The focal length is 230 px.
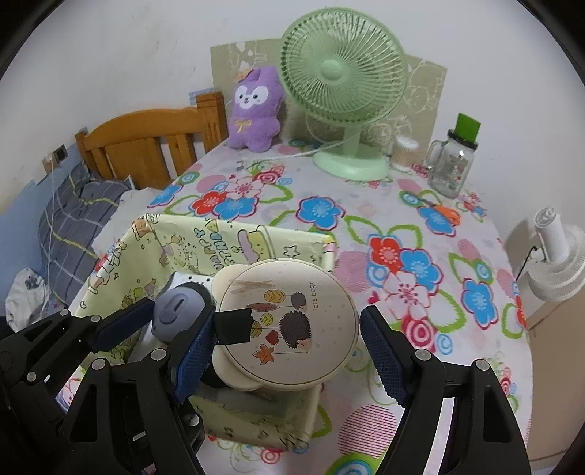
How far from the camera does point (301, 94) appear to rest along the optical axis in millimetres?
311

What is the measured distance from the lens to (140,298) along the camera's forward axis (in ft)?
0.64

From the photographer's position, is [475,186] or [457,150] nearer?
[457,150]

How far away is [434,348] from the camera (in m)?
0.20

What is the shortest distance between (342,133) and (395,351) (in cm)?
56.4

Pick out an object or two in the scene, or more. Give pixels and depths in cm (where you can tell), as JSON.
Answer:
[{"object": "green cap", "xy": [467, 128]}, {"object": "flowered tablecloth", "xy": [366, 219], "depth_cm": 33.9}]

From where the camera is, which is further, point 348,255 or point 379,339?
point 348,255

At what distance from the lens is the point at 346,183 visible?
0.41 metres

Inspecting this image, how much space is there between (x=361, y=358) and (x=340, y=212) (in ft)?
0.74

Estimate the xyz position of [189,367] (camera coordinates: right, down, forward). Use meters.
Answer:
(-0.039, 0.045, 0.072)

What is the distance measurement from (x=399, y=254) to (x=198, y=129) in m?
0.62

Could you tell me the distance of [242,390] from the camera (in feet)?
0.28

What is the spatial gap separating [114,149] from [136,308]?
1005 millimetres

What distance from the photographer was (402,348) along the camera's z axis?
0.07 m

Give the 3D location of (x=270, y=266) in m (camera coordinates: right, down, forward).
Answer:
(-0.011, 0.009, 0.127)

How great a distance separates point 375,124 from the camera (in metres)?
0.47

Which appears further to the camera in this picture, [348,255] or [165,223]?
[348,255]

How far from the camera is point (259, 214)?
0.34 meters
